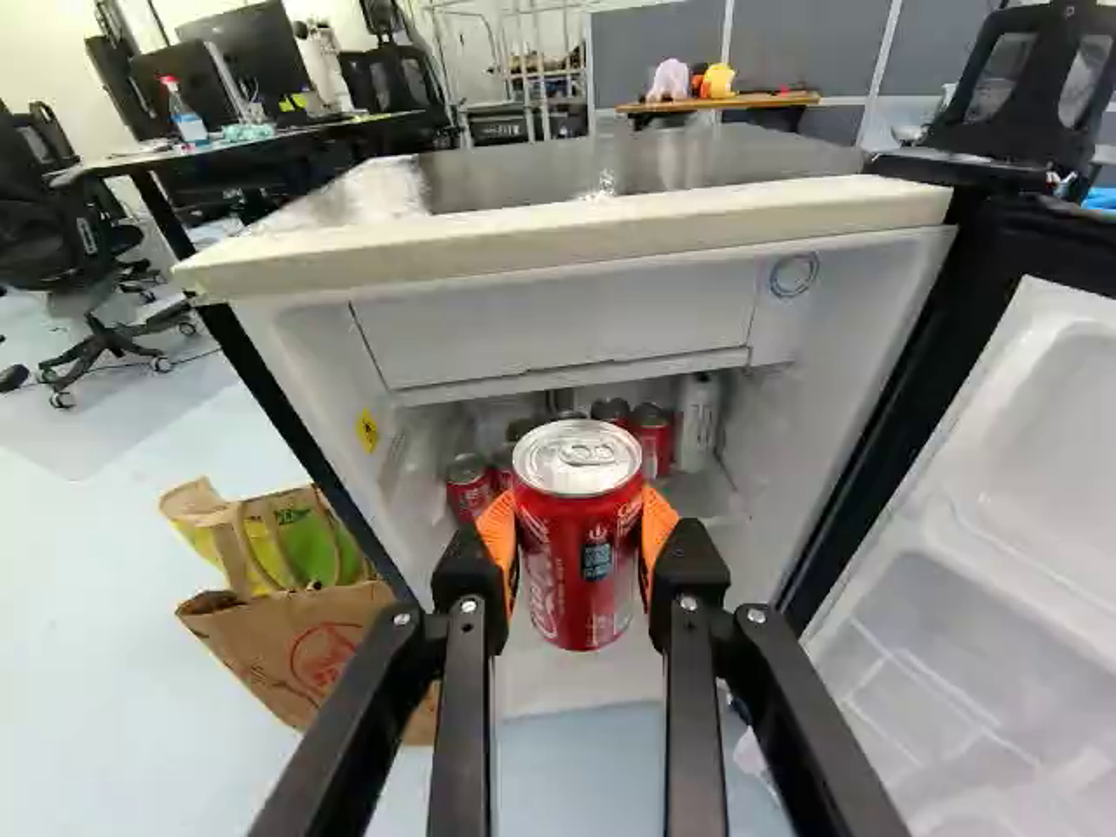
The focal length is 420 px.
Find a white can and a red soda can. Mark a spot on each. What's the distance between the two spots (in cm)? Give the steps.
White can: pixel (700, 396), depth ≈ 53.0 cm
Red soda can: pixel (471, 492), depth ≈ 50.7 cm
Gap in the image plane ≈ 30.7 cm
Depth gap = 53.0 − 50.7 = 2.3 cm
Distance = √(gap in the image plane² + depth gap²) = √(30.7² + 2.3²) = 30.8 cm
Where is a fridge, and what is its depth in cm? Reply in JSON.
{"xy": [900, 335], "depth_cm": 28.5}
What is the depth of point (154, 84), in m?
1.613
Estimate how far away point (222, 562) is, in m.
0.849
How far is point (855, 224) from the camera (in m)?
0.233
